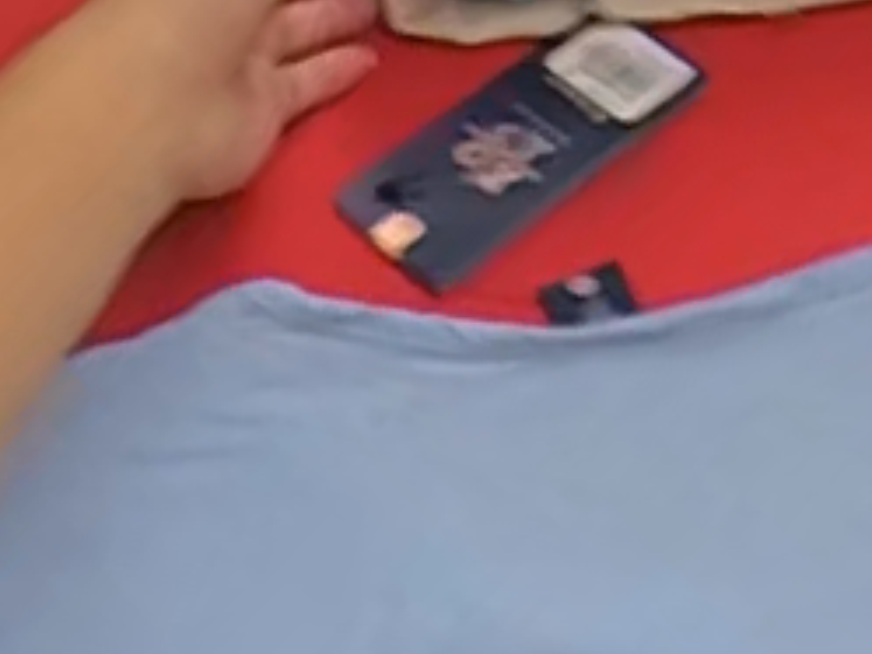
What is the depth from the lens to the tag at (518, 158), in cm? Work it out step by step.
Edge pixels: (377, 254), (656, 36)
Actual span parallel to the image plane ≈ 10.7 cm
Span in the image = √((656 - 377)² + (254 - 36)²) = 354 px
Focal length ≈ 1950 px
Distance = focal length × actual span / span in the image = 1950 × 10.7 / 354 = 58.9 cm
